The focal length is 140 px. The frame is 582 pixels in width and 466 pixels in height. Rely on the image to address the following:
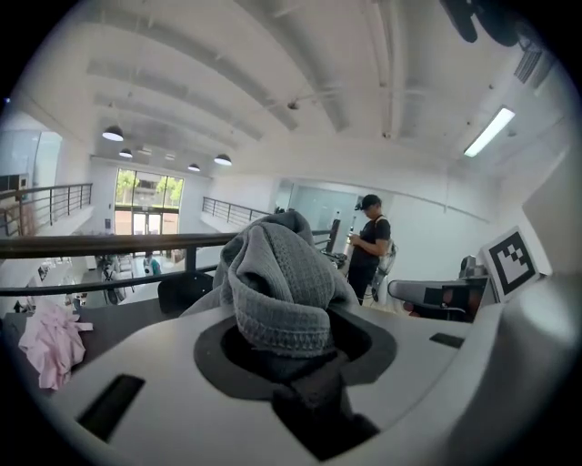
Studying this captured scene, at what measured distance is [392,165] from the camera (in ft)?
8.343

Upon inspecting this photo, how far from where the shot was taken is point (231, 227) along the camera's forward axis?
206.38 inches

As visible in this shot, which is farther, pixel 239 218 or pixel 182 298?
pixel 239 218

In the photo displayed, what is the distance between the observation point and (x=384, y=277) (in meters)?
1.289

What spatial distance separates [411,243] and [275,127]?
16.189ft

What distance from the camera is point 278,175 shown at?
4.062 meters

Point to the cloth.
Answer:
(277,274)

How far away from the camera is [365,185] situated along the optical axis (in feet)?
9.459

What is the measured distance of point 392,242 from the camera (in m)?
1.273

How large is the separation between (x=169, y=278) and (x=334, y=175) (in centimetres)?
358.1

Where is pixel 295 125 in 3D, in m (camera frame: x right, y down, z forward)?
(0.074, -3.157, 3.514)

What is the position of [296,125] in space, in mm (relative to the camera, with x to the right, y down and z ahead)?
(127, -3136, 3490)

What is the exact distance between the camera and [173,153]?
4007 millimetres

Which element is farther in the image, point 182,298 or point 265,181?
point 265,181

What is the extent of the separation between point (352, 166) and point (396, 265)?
2567mm

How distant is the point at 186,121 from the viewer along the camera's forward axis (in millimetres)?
2969

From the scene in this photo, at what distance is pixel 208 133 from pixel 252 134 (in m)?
1.546

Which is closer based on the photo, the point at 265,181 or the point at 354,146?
the point at 354,146
